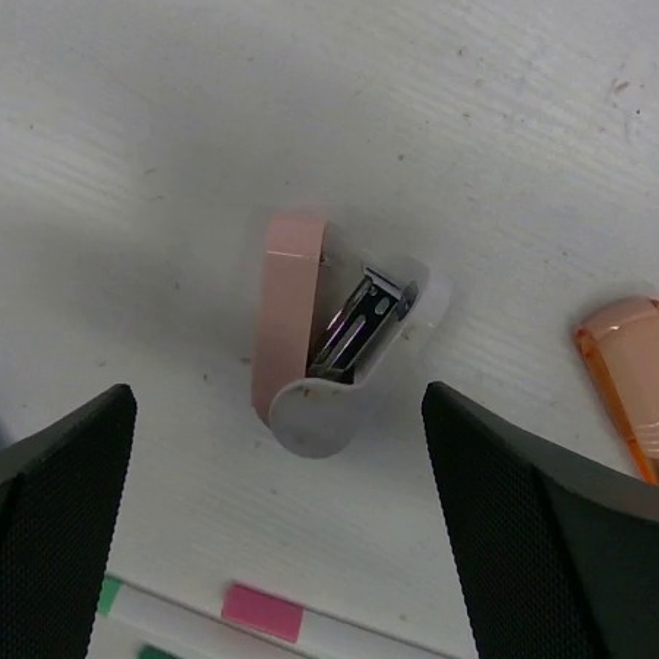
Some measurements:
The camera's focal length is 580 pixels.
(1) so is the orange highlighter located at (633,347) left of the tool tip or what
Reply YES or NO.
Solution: NO
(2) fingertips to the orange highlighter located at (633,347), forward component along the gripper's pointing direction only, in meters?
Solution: 0.016 m
